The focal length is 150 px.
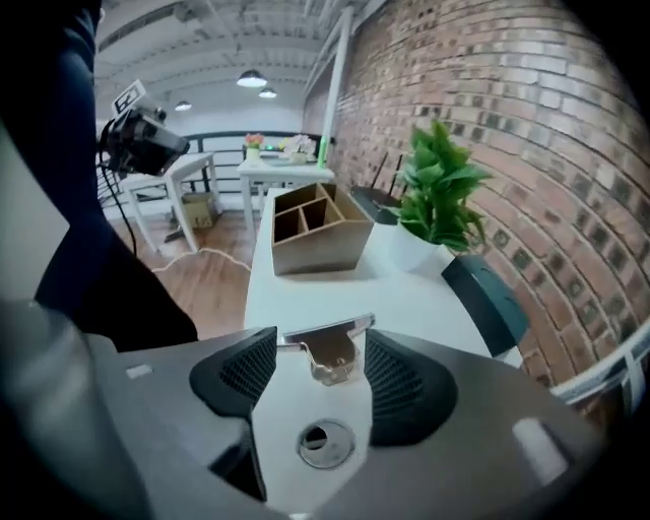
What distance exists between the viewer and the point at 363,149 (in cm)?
94.6

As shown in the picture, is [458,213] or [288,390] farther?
[458,213]

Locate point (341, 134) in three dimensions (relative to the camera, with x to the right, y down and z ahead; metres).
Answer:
(0.183, -1.228, 1.277)

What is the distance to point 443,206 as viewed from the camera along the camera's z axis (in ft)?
0.705

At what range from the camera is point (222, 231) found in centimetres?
141.6

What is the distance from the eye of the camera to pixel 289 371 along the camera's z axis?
162mm

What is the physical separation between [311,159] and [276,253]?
1.101 m

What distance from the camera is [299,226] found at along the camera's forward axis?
0.981 feet

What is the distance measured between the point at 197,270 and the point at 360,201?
1285mm

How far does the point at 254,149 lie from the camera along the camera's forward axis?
2.953 ft

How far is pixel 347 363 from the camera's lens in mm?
153

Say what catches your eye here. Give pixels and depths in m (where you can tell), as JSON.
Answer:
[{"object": "small metal ring", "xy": [325, 445]}, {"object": "container", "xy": [320, 237], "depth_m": 0.228}]

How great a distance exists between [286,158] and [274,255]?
3.675ft

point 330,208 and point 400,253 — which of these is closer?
point 330,208

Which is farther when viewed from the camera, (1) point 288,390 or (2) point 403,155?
(2) point 403,155

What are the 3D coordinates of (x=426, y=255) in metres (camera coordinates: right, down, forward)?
(0.207, -0.003, 0.273)

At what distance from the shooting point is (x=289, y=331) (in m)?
0.199

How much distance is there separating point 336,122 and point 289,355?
2.036m
